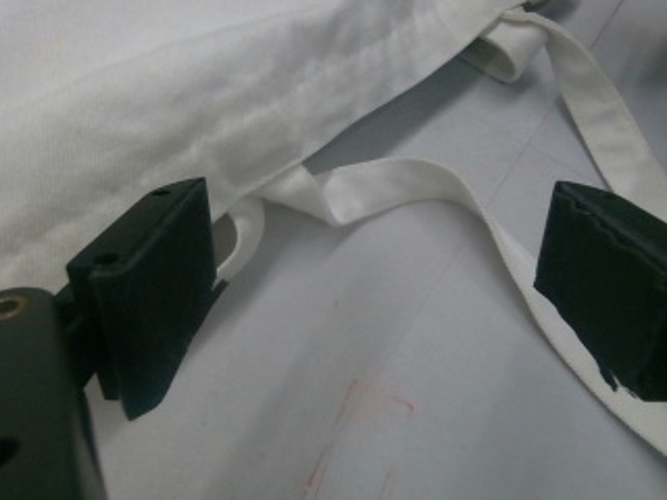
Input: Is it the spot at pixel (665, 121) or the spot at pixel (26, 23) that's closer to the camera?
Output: The spot at pixel (26, 23).
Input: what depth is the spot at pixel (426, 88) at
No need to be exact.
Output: 24 centimetres.
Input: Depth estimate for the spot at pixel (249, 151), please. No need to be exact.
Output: 15 centimetres.
